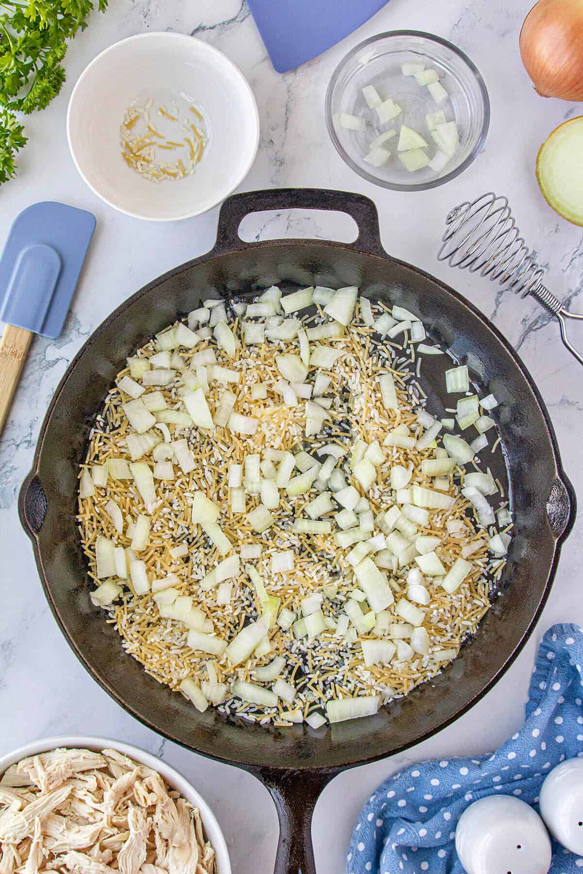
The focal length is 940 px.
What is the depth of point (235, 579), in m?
0.571
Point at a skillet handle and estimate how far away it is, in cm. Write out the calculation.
Pixel: (299, 202)
Edge pixels: (218, 214), (378, 216)
Apparent span = √((378 - 218)² + (216 - 214)²) = 160 px
Physical span ≈ 9.0 cm
Distance = focal length × physical span / apparent span = 940 × 9.0 / 160 = 52.9 cm
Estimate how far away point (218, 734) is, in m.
0.562
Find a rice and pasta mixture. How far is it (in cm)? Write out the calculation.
Pixel: (291, 507)
Edge pixels: (249, 304), (336, 720)
Apparent span = √((336 - 249)² + (720 - 304)²) = 425 px
Physical span ≈ 26.0 cm
Distance = focal length × physical span / apparent span = 940 × 26.0 / 425 = 57.5 cm
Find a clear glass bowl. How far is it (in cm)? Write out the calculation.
Pixel: (412, 102)
Edge pixels: (326, 93), (488, 118)
Apparent span = √((488 - 326)² + (118 - 93)²) = 164 px
Physical span ≈ 10.2 cm
Distance = focal length × physical span / apparent span = 940 × 10.2 / 164 = 58.5 cm
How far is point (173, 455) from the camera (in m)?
0.572
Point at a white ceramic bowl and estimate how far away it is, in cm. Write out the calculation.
Pixel: (163, 85)
Edge pixels: (69, 102), (258, 144)
Apparent span = √((258 - 69)² + (144 - 102)²) = 194 px
Physical span ≈ 11.6 cm
Distance = focal length × physical span / apparent span = 940 × 11.6 / 194 = 56.2 cm
